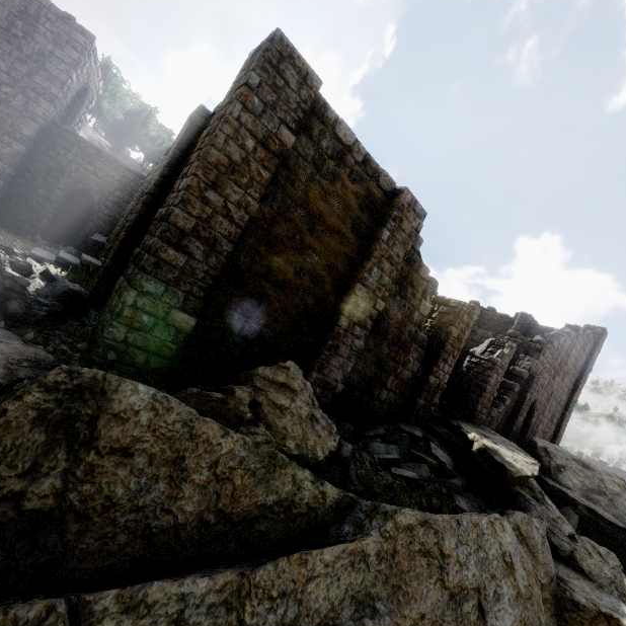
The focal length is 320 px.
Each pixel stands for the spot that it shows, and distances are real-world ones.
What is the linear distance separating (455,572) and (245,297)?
6431 mm

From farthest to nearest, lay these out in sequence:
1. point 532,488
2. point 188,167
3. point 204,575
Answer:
point 532,488 > point 188,167 > point 204,575

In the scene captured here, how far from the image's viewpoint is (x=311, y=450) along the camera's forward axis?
228 inches

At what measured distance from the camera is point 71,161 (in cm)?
1754

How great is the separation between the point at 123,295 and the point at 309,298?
414cm

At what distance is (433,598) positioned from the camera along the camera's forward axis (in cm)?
525

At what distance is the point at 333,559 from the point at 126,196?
21.0 meters

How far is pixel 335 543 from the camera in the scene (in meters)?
5.03

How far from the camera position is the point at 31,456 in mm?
3697

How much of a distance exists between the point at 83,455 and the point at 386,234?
790 centimetres

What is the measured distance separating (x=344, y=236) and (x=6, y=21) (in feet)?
65.3

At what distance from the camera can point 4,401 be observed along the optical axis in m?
3.80

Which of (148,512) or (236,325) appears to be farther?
(236,325)

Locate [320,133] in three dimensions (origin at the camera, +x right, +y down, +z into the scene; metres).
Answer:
(0.17, -4.15, 7.43)

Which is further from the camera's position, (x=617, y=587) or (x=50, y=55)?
(x=50, y=55)

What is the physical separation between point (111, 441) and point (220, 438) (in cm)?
143

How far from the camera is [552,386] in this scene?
2193 cm

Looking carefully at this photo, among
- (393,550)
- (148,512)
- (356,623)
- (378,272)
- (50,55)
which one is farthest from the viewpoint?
(50,55)

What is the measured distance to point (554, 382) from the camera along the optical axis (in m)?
22.0

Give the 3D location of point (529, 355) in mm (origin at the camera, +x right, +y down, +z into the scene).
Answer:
(12746, 2449, 19292)

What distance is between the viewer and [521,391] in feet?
60.7

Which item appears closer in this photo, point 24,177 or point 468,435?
point 468,435

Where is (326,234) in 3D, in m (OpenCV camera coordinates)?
(0.34, -1.98, 8.12)
